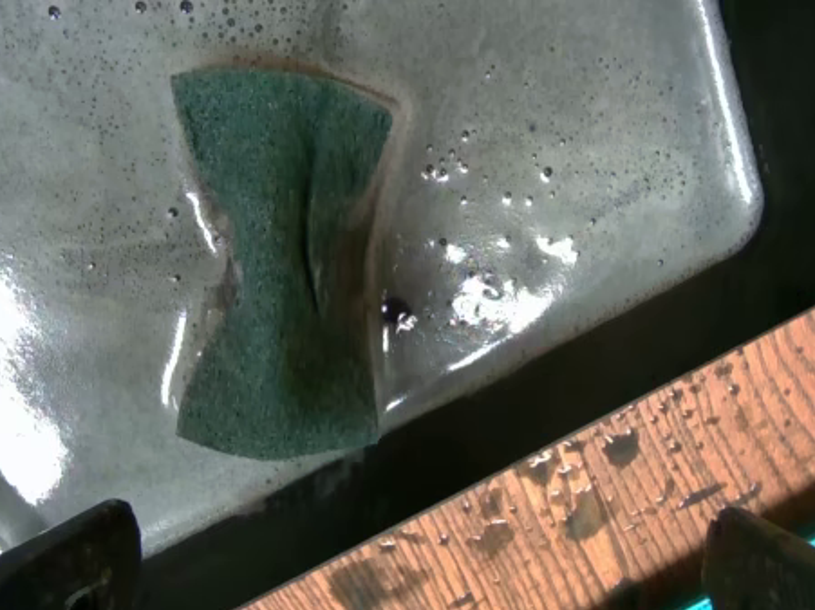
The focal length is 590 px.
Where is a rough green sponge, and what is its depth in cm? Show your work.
Pixel: (286, 134)
Opposite edges: (281, 73), (281, 457)
Apparent size = 457 − 73 = 384 px
Physical size ≈ 8.9 cm
Distance from the camera = focal length × physical size ÷ apparent size = 590 × 8.9 ÷ 384 = 13.7 cm
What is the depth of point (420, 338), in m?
0.173
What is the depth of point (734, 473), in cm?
21.9
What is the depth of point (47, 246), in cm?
14.8
